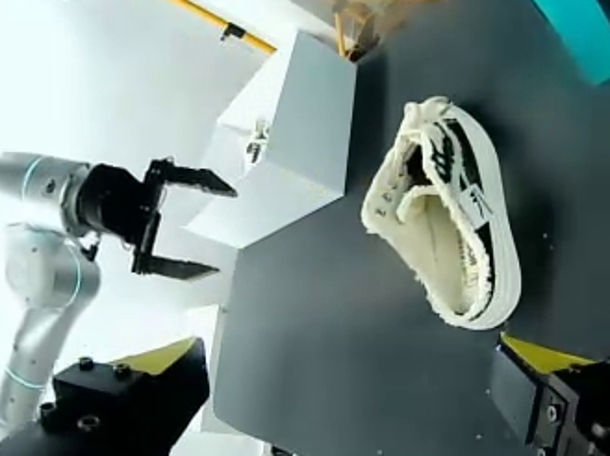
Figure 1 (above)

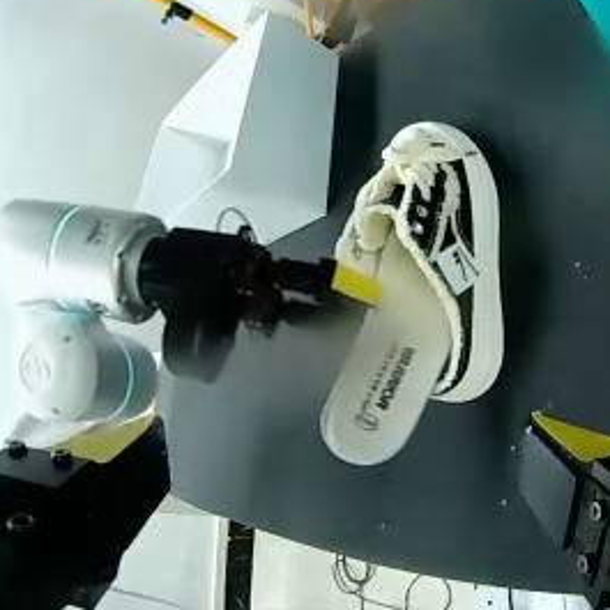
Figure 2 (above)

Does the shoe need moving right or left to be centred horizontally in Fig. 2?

left

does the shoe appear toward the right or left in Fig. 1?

right

